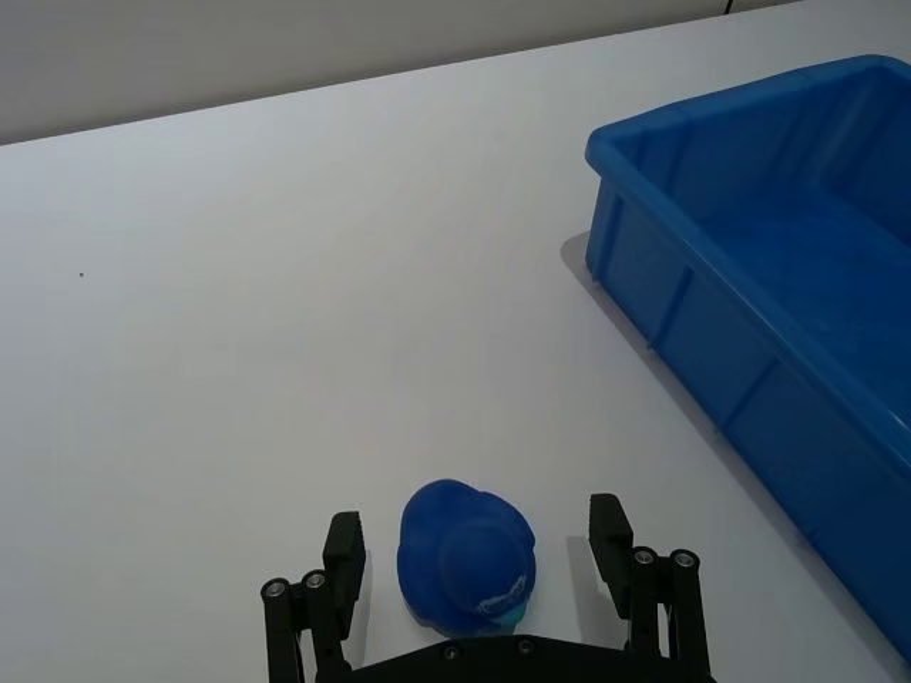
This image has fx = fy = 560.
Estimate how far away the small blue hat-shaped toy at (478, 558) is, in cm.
18.0
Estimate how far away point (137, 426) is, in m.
0.23
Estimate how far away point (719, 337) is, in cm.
20.7
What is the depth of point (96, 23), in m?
0.32
